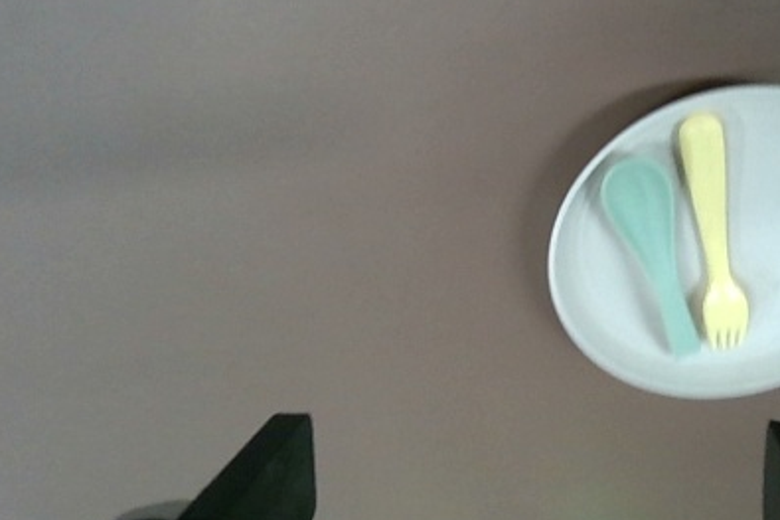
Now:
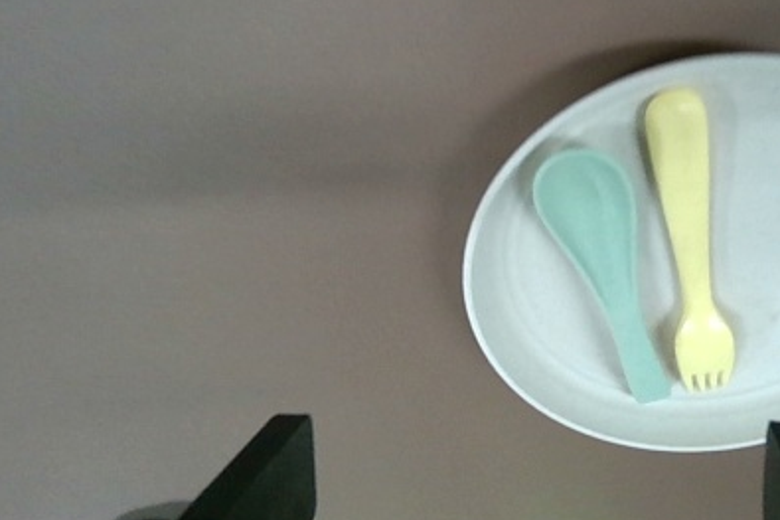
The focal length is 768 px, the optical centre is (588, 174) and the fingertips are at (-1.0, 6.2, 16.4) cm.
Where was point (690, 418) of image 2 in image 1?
[715, 370]
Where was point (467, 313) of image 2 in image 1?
[550, 290]
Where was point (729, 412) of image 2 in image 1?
[745, 364]
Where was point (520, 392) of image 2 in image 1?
[587, 353]
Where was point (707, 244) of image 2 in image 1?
[725, 230]
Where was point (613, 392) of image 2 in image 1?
[655, 351]
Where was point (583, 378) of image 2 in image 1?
[632, 340]
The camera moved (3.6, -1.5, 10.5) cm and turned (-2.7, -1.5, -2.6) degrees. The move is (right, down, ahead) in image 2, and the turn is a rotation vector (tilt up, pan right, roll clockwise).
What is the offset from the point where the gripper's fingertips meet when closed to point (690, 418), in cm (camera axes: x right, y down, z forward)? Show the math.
Same point in image 1: (715, 370)
Lens distortion: small
Without the rotation = (715, 370) rotated by (2.7, 1.5, 2.6) degrees = (726, 339)
Parallax in y = 339 − 418 = -79 px
Pixels from centre = 339 − 174 = 165 px
Depth = (focal length × move down − pixels from centre × move ahead) / parallax = (768 × (-1.5) − 165 × 10.5) / (-79) = (-1152 − 1732.5) / (-79) = -2884.5 / (-79) = 36.5 cm
Right of the camera = (x − centre x) × depth / focal length = (690 − 588) × 36.5 / 768 = 4.8 cm
Down from the camera = (y − centre y) × depth / focal length = (418 − 174) × 36.5 / 768 = 11.6 cm
From the fingertips = (right, down, depth) − fingertips = (4.8, 11.6, 36.5) − (-1.0, 6.2, 16.4) = (5.8, 5.4, 20.1) cm
Would closing now pinch that exact spot? no
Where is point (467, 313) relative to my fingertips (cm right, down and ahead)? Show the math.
Same point in image 1: (550, 290)
Lens distortion: small
Without the rotation = (550, 290) rotated by (2.7, 1.5, 2.6) degrees = (566, 252)
Parallax in x = 566 − 467 = 99 px
Pixels from centre = 566 − 588 = -22 px
Depth = (focal length × move right − pixels from centre × move ahead) / parallax = (768 × 3.6 − (-22) × 10.5) / 99 = (2764.8 − (-231)) / 99 = 2995.8 / 99 = 30.3 cm
Right of the camera = (x − centre x) × depth / focal length = (467 − 588) × 30.3 / 768 = -4.8 cm
Down from the camera = (y − centre y) × depth / focal length = (313 − 174) × 30.3 / 768 = 5.5 cm
From the fingertips = (right, down, depth) − fingertips = (-4.8, 5.5, 30.3) − (-1.0, 6.2, 16.4) = (-3.8, -0.7, 13.9) cm
Would closing now pinch that exact spot? no
